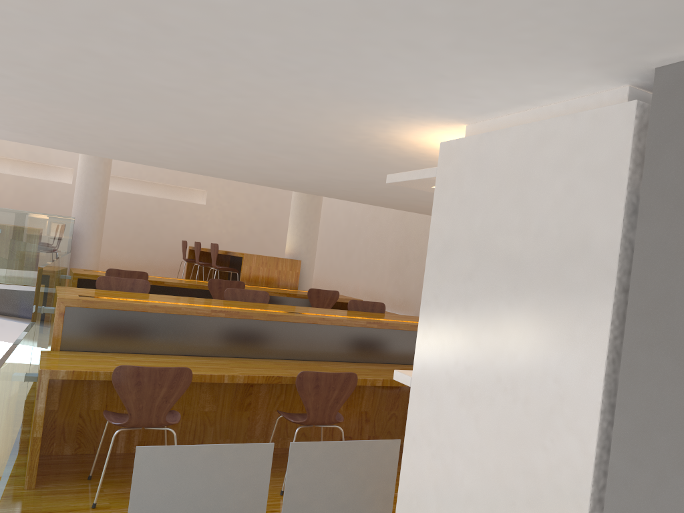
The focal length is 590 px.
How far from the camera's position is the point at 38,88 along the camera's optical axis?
3.32 ft

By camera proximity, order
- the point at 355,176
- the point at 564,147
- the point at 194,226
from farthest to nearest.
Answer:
the point at 194,226 → the point at 355,176 → the point at 564,147

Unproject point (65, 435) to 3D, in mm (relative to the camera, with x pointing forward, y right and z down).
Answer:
(3482, -1627, 1050)

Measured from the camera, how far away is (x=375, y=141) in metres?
1.11

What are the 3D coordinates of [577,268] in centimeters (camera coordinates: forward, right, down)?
(66, 26, 1)

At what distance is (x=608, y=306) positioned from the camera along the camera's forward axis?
2.02 ft

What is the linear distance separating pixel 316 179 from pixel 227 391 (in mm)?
2551

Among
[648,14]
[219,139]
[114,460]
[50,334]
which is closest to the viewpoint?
[648,14]

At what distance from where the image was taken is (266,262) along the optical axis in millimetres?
7355

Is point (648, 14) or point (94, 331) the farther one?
point (94, 331)

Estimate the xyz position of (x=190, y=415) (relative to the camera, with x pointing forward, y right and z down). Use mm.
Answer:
(3803, -971, 1018)

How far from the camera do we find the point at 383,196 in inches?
75.6

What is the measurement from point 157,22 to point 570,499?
676 mm

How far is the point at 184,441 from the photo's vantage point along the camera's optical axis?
3794 mm

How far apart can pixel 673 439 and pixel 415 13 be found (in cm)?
45

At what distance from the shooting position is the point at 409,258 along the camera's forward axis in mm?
8561

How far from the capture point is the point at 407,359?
15.0ft

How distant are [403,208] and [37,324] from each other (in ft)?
8.08

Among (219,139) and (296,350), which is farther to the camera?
(296,350)

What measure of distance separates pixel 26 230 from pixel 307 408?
4.28 meters

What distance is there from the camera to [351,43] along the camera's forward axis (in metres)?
0.63

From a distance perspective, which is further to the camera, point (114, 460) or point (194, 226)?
point (194, 226)

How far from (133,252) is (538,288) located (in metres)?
10.2
